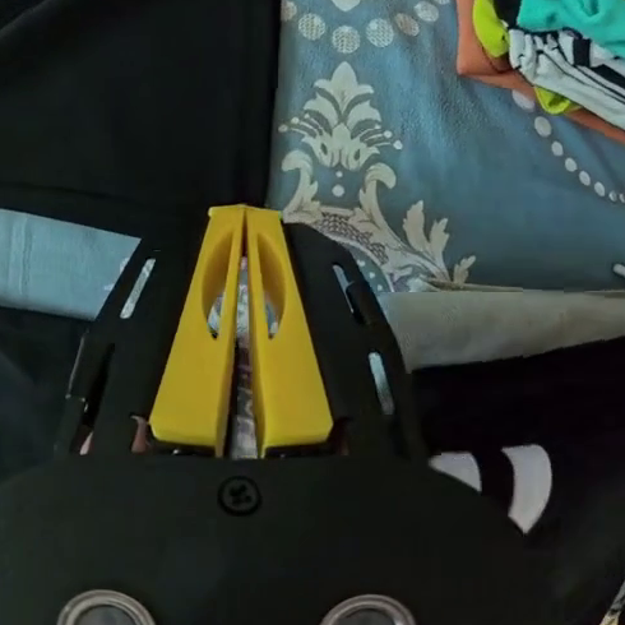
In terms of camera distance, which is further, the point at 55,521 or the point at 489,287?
the point at 489,287

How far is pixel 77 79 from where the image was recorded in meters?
0.21

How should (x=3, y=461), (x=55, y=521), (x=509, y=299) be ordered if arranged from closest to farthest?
(x=55, y=521)
(x=509, y=299)
(x=3, y=461)

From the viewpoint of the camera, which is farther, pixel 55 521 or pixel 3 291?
pixel 3 291

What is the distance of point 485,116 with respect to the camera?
231 mm

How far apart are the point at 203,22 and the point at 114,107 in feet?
0.33

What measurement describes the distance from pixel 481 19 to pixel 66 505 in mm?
292

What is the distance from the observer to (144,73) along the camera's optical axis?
0.686 feet

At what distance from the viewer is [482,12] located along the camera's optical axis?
16.7 centimetres

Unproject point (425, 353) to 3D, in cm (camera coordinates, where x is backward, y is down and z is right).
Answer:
(-19.7, 2.4, 6.2)

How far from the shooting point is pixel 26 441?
0.26 m

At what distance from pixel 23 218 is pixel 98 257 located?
0.284 feet

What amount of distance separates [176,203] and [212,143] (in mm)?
50

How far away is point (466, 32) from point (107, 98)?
11.17 inches

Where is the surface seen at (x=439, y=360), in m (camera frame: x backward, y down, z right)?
(-0.203, 0.029, 0.072)

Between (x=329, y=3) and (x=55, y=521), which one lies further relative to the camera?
(x=329, y=3)

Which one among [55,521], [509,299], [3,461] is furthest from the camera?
[3,461]

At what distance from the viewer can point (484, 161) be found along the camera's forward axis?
237 mm

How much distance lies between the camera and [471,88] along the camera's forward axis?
0.742 ft

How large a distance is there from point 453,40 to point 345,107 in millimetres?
112

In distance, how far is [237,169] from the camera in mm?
228

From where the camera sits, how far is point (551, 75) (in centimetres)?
17.0

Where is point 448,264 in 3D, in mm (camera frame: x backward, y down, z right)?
(-250, -30, 98)
